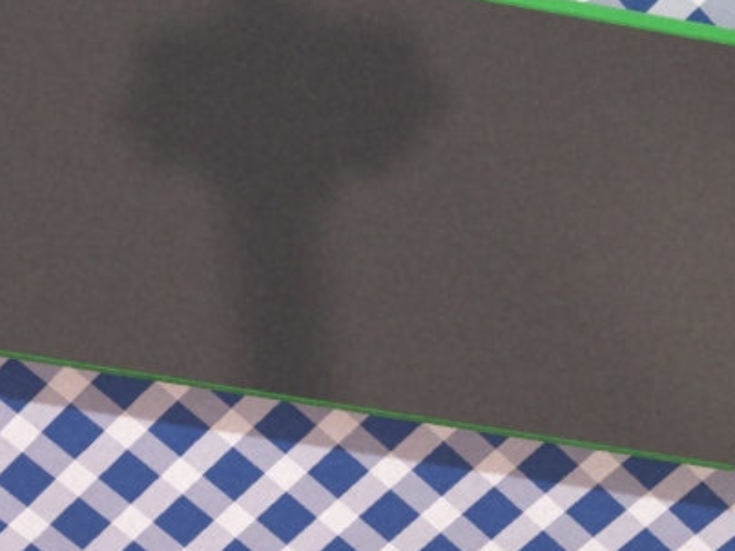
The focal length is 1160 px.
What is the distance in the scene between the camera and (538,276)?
7.91 inches

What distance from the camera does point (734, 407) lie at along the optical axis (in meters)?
0.213

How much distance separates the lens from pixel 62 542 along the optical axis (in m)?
0.219

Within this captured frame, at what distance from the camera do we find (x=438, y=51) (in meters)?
0.186

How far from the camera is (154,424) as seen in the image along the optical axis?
0.212 metres

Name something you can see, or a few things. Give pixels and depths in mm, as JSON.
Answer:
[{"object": "phone", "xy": [394, 188], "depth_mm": 193}]

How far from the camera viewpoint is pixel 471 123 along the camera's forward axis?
0.190 metres

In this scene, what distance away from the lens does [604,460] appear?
22.4 centimetres

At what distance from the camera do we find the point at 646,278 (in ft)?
0.666
